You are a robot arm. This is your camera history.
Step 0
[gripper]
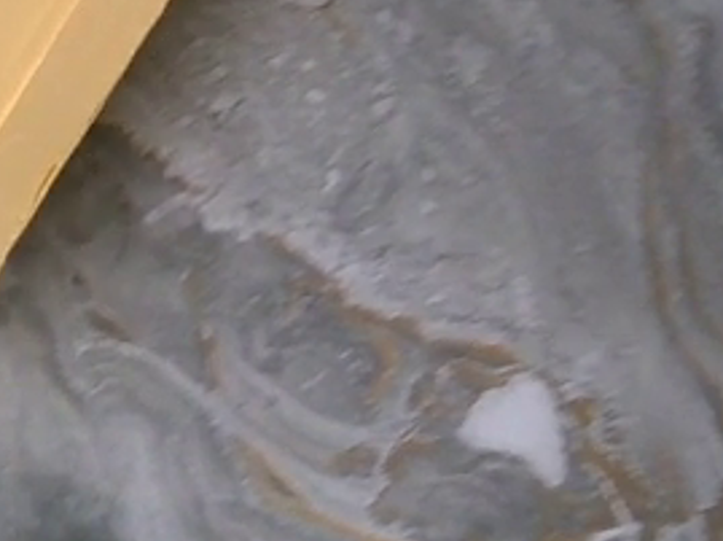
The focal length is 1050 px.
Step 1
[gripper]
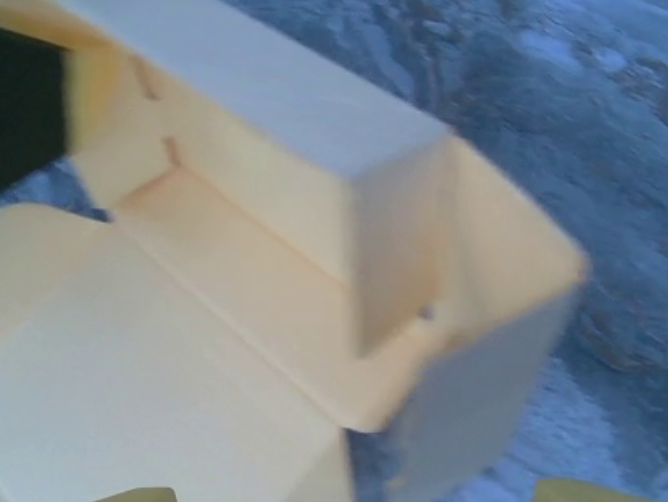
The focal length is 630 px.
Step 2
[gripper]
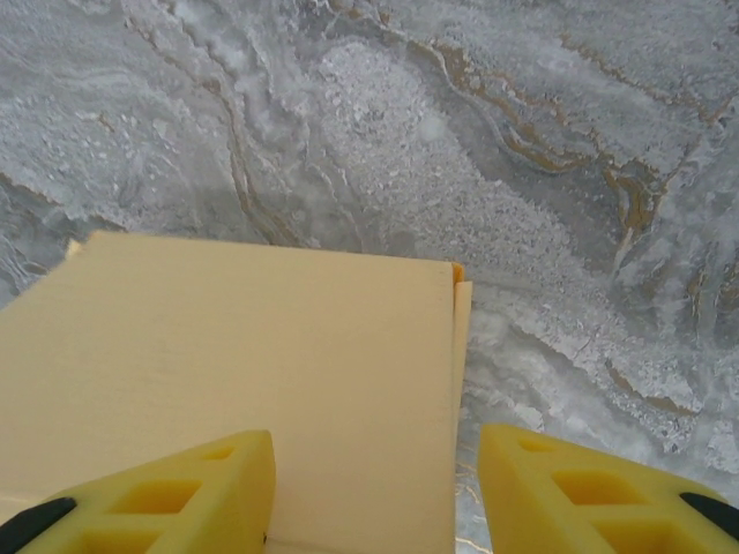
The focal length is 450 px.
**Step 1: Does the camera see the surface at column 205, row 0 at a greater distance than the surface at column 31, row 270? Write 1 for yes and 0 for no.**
0

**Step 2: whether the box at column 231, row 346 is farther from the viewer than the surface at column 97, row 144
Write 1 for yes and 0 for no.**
0

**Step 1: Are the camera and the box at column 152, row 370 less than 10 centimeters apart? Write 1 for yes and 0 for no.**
0

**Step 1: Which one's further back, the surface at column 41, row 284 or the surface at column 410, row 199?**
The surface at column 41, row 284

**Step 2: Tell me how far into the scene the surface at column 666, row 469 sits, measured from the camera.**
18.1 centimeters

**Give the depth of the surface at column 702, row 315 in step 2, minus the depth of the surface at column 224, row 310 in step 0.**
-4.5 centimeters

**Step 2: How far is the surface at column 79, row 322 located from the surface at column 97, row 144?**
13.4 centimeters

